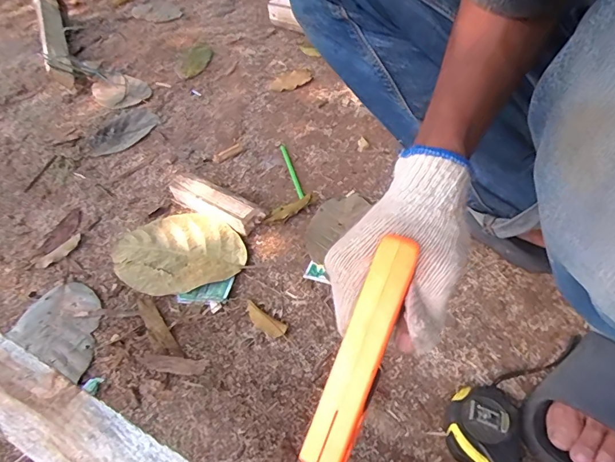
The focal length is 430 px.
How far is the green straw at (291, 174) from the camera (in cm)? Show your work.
Edges: (281, 144), (302, 198)
Actual size ≈ 10.2 cm
Size in pixels = √((302 − 281)² + (198 − 144)²) = 58 px
Distance from the camera = focal length × actual size ÷ size in pixels = 430 × 10.2 ÷ 58 = 75.6 cm
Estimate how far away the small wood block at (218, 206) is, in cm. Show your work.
Edges: (171, 181), (258, 224)
Actual size ≈ 15.4 cm
Size in pixels = √((258 − 171)² + (224 − 181)²) = 97 px
Distance from the camera = focal length × actual size ÷ size in pixels = 430 × 15.4 ÷ 97 = 68.3 cm
